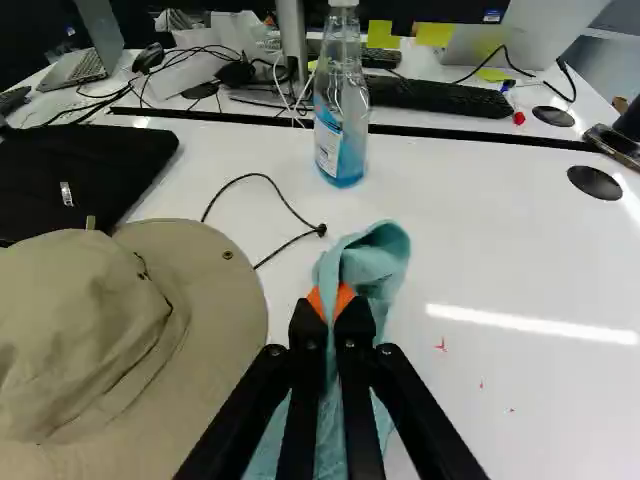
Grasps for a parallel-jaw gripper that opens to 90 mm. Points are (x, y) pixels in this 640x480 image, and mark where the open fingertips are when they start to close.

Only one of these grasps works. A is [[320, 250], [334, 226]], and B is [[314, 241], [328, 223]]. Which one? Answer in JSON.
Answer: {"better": "B", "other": "slips"}

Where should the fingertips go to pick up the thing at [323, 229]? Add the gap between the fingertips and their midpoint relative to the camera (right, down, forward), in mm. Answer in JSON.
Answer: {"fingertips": [[289, 236], [312, 215]], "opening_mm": 49, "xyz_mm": [-39, -32, 335]}

